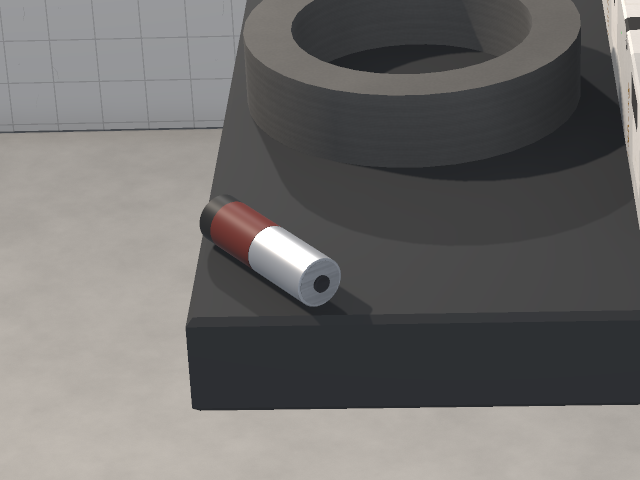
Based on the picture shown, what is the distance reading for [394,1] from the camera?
2.783 ft

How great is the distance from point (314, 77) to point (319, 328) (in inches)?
4.24

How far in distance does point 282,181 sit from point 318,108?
25mm

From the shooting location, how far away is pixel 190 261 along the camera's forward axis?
2.491 meters

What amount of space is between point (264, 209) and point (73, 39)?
197.2cm

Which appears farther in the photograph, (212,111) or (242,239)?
(212,111)

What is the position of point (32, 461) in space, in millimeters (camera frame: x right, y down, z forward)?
(-244, 188, 2191)

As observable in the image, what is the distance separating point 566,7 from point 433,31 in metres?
0.054

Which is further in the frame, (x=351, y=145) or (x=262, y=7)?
(x=262, y=7)

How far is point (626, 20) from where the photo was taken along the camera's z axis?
0.771 m

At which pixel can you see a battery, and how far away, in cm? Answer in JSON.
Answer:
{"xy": [270, 250], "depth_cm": 70.8}

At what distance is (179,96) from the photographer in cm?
272.8

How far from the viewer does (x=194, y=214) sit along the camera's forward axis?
8.455 ft

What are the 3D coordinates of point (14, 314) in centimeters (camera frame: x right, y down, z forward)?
(-28.6, 7.0, 241.6)

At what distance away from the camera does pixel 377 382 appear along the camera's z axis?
0.707 metres

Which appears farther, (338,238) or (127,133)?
(127,133)

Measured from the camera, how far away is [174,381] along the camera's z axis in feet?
7.531

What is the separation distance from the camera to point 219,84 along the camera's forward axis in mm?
2719
